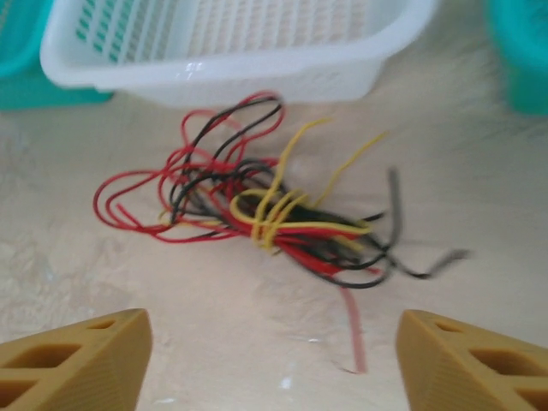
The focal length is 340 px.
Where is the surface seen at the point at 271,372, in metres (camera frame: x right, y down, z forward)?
(-0.001, 0.120, 0.239)

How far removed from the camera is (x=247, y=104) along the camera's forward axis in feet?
0.904

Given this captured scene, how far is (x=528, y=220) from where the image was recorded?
214mm

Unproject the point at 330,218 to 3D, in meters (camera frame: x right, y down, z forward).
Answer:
(0.042, 0.011, 0.243)

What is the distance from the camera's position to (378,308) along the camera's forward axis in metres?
0.228

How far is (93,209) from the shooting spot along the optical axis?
1.081ft

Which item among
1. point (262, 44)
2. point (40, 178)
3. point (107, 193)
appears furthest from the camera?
point (40, 178)

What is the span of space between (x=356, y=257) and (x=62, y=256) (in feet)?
0.919

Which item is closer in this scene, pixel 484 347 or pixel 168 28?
pixel 484 347

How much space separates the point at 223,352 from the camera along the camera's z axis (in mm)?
253

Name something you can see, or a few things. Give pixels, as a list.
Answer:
- cables [274, 214]

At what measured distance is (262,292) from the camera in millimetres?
256

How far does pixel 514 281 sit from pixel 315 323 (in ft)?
0.423

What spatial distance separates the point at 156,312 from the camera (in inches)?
10.99

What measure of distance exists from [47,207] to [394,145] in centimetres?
34.4

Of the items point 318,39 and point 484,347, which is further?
point 318,39

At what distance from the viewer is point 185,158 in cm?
27.5

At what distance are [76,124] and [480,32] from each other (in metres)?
0.394
